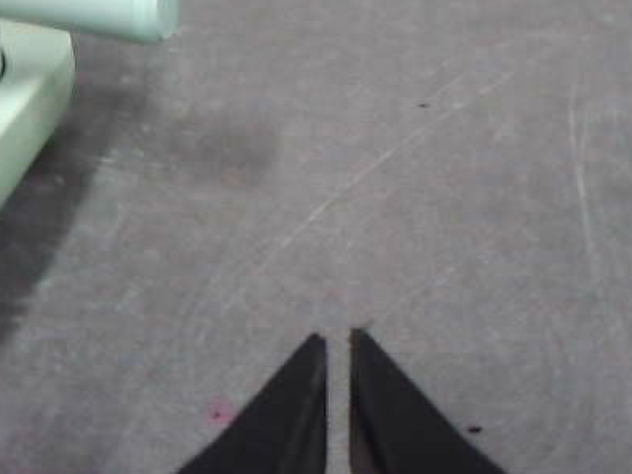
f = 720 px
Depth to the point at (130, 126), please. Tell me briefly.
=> 40.3 centimeters.
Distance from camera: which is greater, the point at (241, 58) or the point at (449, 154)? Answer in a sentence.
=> The point at (241, 58) is further away.
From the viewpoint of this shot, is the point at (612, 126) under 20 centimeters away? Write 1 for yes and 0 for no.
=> 0
